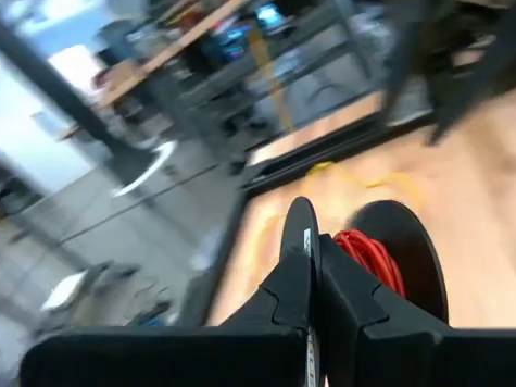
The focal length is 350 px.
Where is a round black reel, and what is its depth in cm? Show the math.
Location: (386, 222)
Edge pixels: (367, 204), (447, 299)
Span in the image = √((447 - 367)² + (299 - 204)²) = 124 px
True span ≈ 4.6 cm
Depth = focal length · true span / span in the image = 350 · 4.6 / 124 = 13.0 cm
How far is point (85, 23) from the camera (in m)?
4.06
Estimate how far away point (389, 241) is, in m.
0.13
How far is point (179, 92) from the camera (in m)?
2.37
